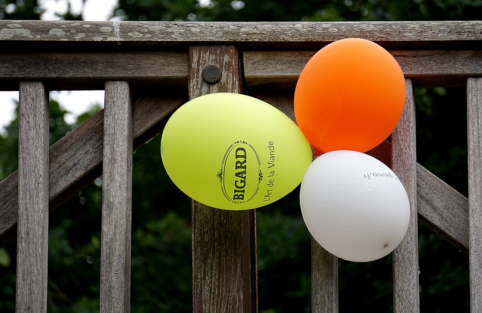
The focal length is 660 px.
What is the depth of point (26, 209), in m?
1.271
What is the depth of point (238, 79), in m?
1.293
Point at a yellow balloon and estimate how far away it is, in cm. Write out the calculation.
Pixel: (234, 151)
Edges: (162, 140), (309, 163)
Size in pixels = sqrt((309 - 162)^2 + (163 - 140)^2) = 149 px
Physical size: about 25.6 cm
Depth = focal length * physical size / size in pixels = 660 * 25.6 / 149 = 113.4 cm
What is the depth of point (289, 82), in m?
1.324
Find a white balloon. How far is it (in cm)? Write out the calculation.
Pixel: (354, 205)
Edges: (313, 161), (393, 249)
Size in pixels = sqrt((393 - 313)^2 + (249 - 161)^2) = 119 px
Physical size: about 20.1 cm
Depth = focal length * physical size / size in pixels = 660 * 20.1 / 119 = 111.5 cm
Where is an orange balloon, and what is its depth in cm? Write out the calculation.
Pixel: (349, 96)
Edges: (313, 147), (383, 48)
Size in pixels = sqrt((383 - 313)^2 + (147 - 48)^2) = 121 px
Physical size: about 21.2 cm
Depth = focal length * physical size / size in pixels = 660 * 21.2 / 121 = 115.6 cm
